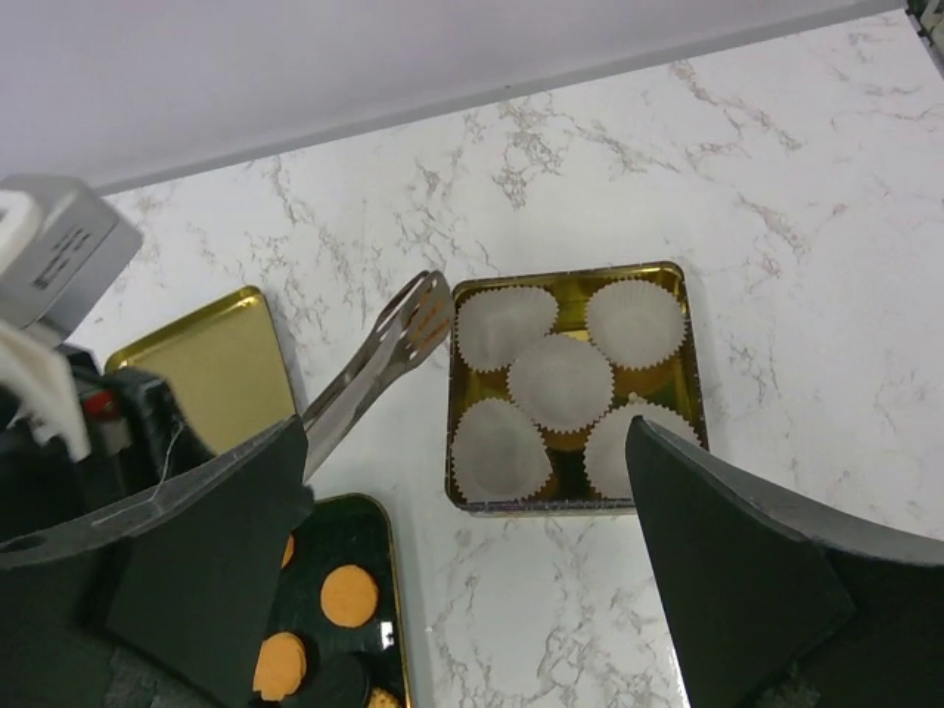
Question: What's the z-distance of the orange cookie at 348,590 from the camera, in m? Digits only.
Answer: 0.413

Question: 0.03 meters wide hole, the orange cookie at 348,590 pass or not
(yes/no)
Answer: no

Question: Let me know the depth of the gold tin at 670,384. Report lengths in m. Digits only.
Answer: 0.402

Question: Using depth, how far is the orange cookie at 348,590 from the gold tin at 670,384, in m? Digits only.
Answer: 0.272

